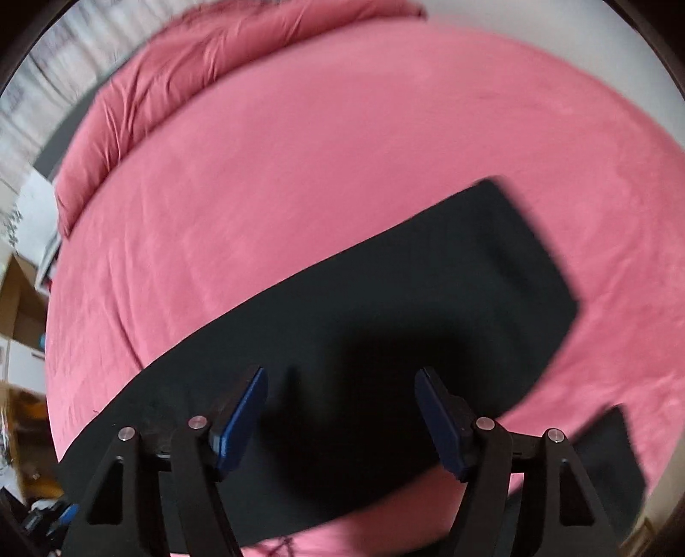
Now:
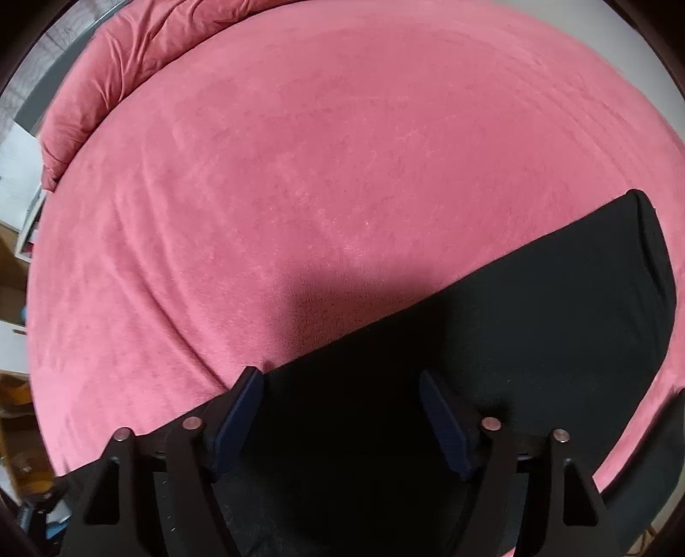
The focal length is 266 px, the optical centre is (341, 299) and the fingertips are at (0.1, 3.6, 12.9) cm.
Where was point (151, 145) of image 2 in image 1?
[132, 215]
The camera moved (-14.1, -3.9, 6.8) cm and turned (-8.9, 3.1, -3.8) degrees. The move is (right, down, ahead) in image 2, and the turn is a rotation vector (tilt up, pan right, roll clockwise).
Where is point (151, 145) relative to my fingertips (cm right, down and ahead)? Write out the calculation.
In image 1: (132, 215)
Lens distortion: too large to triangulate
Depth ≈ 15.8 cm
Right of the camera ≈ -16.8 cm
Down from the camera ≈ -13.6 cm
From the fingertips = (right, down, depth) − fingertips = (-16.8, -13.6, 15.8) − (0.1, 3.6, 12.9) = (-16.9, -17.2, 2.9) cm
Between the fingers? no
